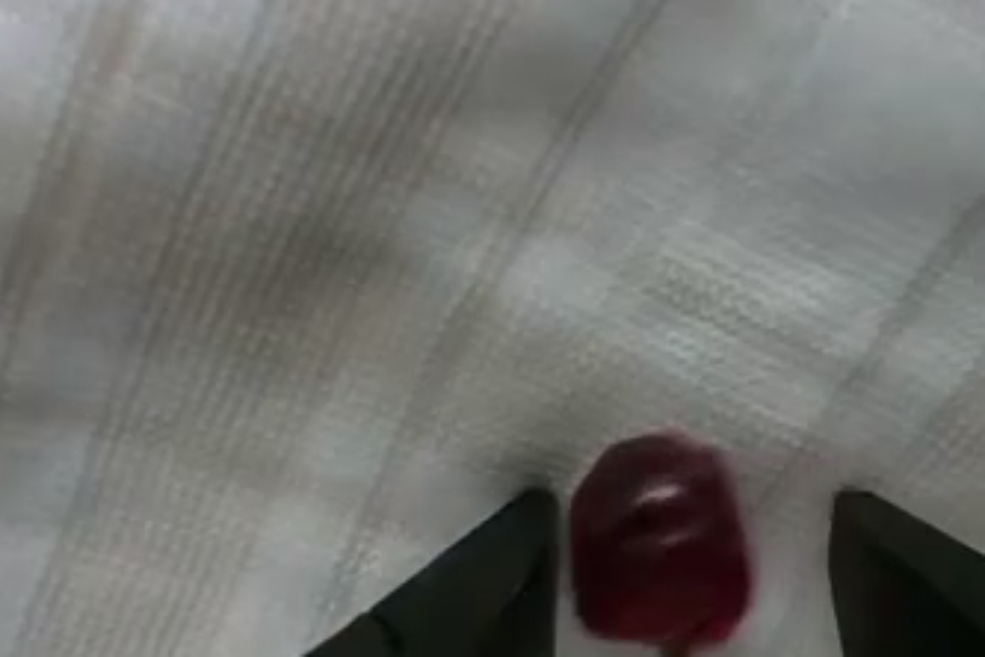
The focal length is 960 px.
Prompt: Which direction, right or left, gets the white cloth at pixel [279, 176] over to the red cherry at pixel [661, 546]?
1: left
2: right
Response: 2

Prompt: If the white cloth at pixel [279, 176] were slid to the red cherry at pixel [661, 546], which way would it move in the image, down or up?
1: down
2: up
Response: 1

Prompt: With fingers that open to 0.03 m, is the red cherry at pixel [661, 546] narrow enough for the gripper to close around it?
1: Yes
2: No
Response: 1

